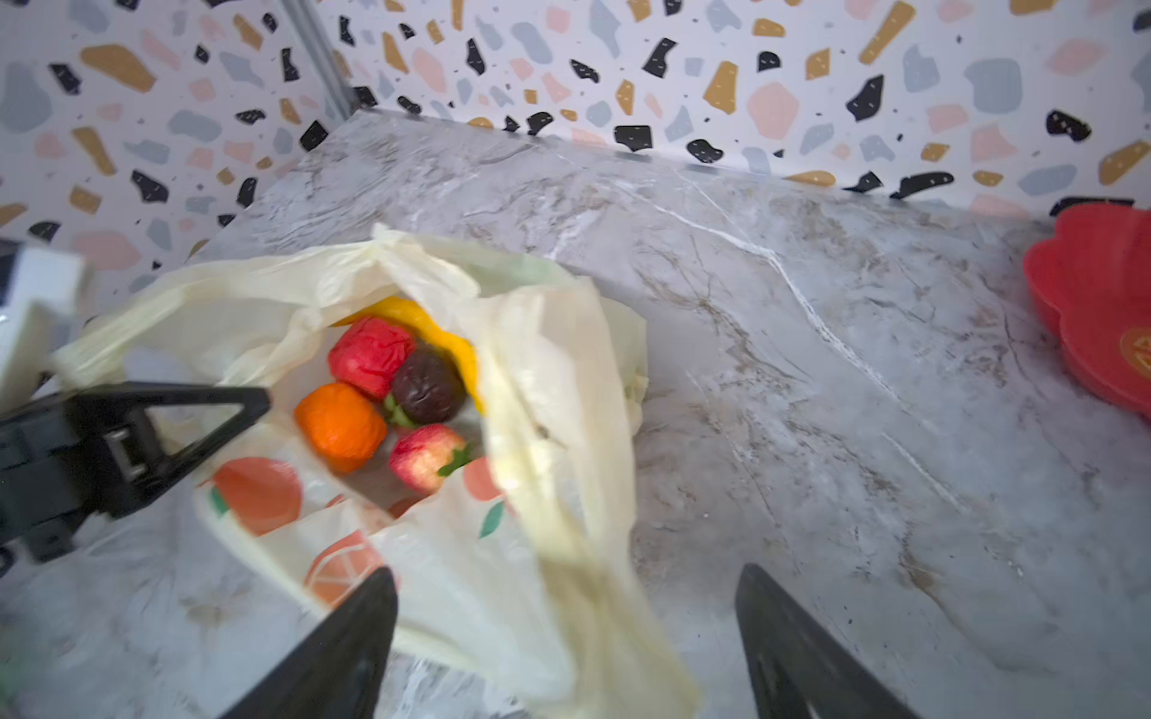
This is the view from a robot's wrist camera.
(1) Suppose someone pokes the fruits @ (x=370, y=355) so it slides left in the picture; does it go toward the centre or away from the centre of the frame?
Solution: away from the centre
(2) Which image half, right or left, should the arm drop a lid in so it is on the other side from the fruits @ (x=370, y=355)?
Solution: right
